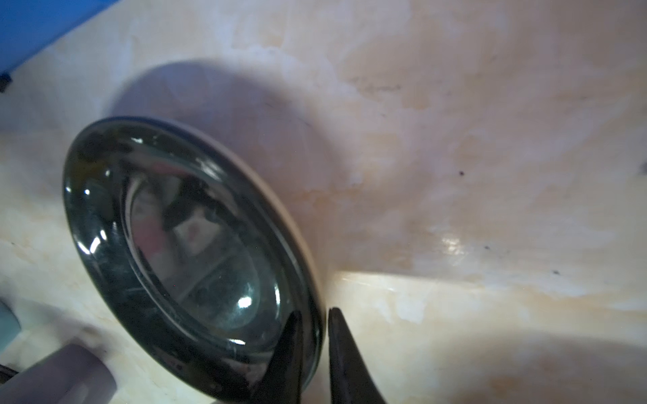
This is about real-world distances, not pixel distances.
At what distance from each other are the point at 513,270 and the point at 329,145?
0.282 feet

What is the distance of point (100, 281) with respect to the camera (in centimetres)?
14.2

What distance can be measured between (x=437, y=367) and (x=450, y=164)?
0.327 ft

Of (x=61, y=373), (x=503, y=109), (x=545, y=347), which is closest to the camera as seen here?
(x=503, y=109)

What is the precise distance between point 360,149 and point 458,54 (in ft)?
0.136

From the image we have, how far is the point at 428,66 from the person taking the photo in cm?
7.5

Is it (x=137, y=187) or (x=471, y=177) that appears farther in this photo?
(x=137, y=187)

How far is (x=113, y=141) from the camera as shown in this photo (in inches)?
4.03

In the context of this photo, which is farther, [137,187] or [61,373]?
[61,373]

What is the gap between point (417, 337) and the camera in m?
0.113

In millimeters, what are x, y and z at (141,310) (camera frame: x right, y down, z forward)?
(-113, 72, 148)

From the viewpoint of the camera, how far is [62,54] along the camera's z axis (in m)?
0.117

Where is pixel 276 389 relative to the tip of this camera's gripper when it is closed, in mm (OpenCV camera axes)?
(-9, -3, -36)

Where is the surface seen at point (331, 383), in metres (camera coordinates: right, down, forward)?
(0.006, 0.063, 0.080)

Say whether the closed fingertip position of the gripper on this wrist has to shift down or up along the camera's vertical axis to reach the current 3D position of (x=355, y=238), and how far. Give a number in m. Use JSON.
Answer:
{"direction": "up", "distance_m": 0.031}

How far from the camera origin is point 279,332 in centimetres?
11.7

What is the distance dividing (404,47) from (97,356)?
0.367m

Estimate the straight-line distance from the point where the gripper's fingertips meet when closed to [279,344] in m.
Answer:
0.024

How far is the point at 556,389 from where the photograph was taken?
101 millimetres

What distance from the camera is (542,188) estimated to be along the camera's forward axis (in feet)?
0.253

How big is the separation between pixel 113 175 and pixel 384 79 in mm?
136

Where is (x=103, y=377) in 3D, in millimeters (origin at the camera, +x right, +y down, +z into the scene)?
(-218, 179, 233)

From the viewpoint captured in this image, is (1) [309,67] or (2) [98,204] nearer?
(1) [309,67]

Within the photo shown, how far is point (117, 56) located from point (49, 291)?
247 millimetres

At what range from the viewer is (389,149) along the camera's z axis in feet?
0.285

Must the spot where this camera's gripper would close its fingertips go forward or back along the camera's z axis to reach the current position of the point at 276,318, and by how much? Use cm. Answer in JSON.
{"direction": "forward", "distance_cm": 2.2}

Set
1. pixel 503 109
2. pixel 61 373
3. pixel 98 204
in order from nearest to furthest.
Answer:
pixel 503 109
pixel 98 204
pixel 61 373
